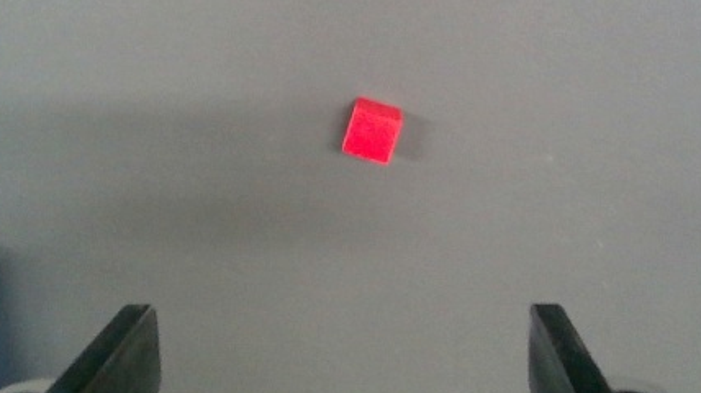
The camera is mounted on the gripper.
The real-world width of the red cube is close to 3.6 cm.
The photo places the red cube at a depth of 46.4 cm.
